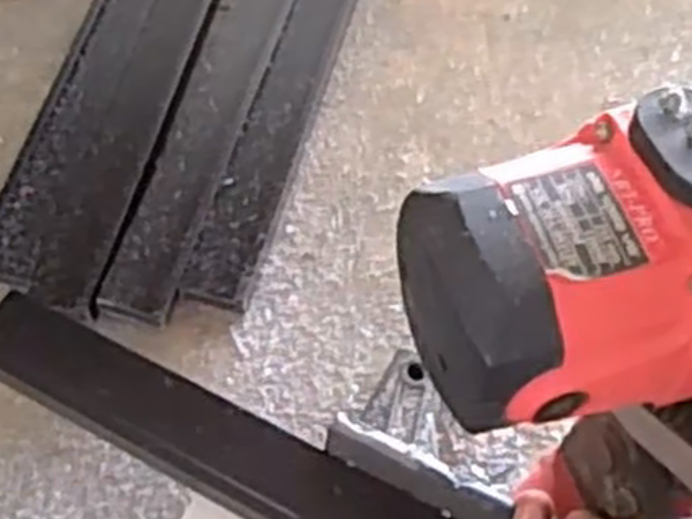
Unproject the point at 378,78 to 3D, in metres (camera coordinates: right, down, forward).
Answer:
(0.023, -0.136, 0.808)

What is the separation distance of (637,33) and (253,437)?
473 millimetres

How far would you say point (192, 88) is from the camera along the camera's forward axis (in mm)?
781

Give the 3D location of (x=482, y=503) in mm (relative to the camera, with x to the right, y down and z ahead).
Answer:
(59, 107, 510)

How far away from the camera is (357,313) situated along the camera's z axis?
712mm

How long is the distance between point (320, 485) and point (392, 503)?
0.122 feet

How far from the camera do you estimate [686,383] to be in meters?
0.445

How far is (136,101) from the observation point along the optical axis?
769 mm

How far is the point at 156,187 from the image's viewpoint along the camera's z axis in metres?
0.725

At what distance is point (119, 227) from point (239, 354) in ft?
0.377

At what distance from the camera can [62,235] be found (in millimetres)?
716

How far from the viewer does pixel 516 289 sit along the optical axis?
412 mm

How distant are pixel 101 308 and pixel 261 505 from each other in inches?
8.03

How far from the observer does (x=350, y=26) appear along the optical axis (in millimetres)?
837

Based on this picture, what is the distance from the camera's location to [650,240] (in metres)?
0.422

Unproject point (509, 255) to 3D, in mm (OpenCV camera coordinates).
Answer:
(60, -3, 416)
